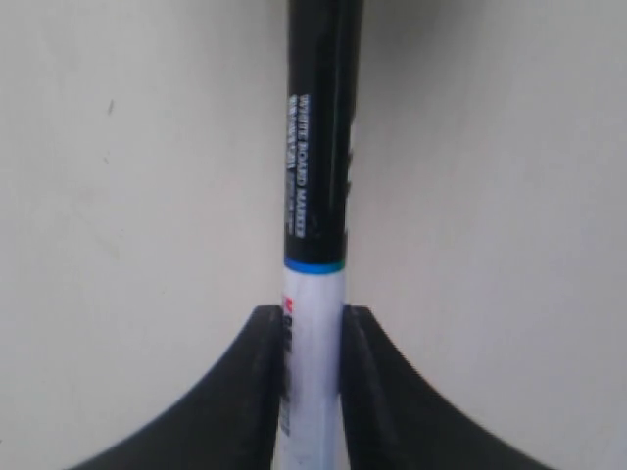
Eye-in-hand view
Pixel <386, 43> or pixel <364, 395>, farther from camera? My answer is pixel <386, 43>.
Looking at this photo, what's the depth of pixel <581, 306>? Approximately 151 mm.
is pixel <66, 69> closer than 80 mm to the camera No.
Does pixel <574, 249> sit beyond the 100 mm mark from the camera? Yes.
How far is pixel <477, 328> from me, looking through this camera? The camera is 159 mm from pixel <477, 328>.
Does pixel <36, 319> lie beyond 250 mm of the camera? No.
